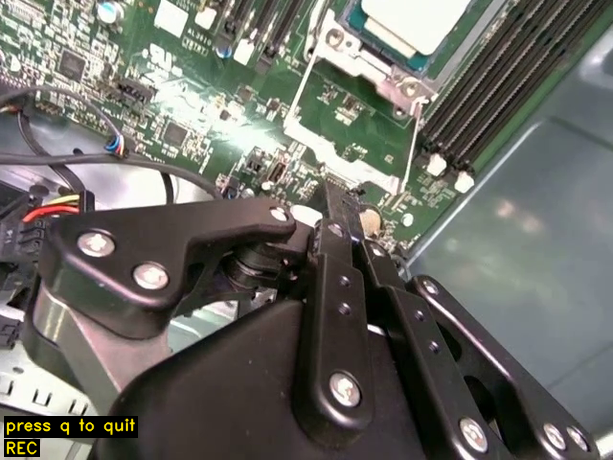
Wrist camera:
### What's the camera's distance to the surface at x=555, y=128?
19.0 centimetres

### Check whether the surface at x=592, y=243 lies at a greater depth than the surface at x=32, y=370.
no

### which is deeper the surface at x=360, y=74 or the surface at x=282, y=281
the surface at x=360, y=74

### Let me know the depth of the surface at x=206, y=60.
19.0 centimetres

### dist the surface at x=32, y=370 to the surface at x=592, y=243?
26.3 centimetres

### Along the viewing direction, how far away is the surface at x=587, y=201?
15.6 centimetres

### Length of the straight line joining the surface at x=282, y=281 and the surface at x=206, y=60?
13.3 centimetres

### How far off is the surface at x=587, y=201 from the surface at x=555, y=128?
5.2 centimetres

